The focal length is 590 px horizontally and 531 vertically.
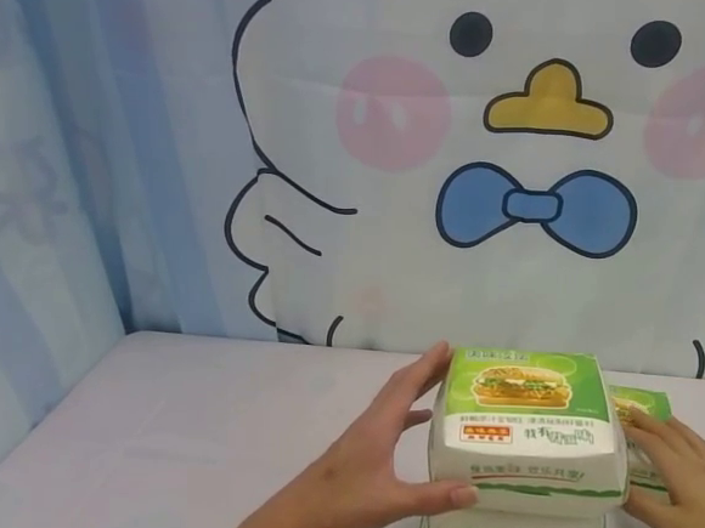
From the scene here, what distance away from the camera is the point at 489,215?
2.067 feet

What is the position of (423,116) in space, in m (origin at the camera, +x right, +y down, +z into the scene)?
(0.069, -0.157, 0.572)

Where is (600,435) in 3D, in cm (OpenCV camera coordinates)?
(14.7, 11.2, 33.1)

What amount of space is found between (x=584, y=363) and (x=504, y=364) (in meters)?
0.057

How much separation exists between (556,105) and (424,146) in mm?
138

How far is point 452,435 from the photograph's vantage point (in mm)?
351

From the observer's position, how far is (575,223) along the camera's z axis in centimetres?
60.9

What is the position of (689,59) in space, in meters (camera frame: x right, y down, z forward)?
(0.296, -0.198, 0.497)

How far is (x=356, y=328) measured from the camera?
72.5 centimetres

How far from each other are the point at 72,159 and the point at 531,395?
55.4cm

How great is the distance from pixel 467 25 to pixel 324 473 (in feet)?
1.428

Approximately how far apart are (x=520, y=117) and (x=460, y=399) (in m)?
0.348

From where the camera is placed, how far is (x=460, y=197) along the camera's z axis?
0.619 metres

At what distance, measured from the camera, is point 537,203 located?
2.040ft

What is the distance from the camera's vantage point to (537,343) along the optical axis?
0.689 metres

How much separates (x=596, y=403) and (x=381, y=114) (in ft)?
1.177

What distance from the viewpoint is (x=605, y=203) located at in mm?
583

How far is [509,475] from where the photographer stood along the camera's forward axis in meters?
0.338
